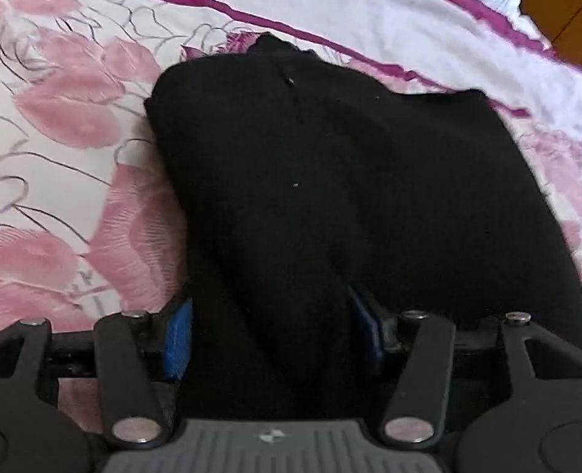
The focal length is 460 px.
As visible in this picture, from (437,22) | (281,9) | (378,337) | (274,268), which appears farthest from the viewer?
(437,22)

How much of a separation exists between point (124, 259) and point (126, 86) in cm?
9.6

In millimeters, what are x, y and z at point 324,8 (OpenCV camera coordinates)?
(30, -192, 356)

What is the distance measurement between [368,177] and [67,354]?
0.130 meters

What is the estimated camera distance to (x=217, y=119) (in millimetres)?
167

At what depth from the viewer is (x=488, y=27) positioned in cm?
56.3

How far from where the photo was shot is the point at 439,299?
165 mm

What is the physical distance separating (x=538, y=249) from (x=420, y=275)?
0.067 m

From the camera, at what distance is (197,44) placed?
0.260 m

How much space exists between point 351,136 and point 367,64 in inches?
7.27

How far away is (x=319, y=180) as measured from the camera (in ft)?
0.559

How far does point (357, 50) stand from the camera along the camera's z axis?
0.348 meters

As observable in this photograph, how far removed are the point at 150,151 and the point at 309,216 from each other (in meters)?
0.083

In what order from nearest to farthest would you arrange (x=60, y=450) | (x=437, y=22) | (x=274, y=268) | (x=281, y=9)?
(x=60, y=450) → (x=274, y=268) → (x=281, y=9) → (x=437, y=22)

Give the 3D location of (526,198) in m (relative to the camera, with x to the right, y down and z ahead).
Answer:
(0.116, -0.016, 0.205)

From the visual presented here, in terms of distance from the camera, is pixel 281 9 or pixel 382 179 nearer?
pixel 382 179

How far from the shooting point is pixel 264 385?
136 millimetres

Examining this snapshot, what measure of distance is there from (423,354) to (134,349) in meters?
0.056

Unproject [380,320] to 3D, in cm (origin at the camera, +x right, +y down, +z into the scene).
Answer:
(2.3, 2.2, 11.4)

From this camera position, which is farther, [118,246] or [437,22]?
[437,22]

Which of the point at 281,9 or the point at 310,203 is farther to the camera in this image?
the point at 281,9

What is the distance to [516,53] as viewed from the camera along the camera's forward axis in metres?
0.588

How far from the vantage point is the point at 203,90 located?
172 mm
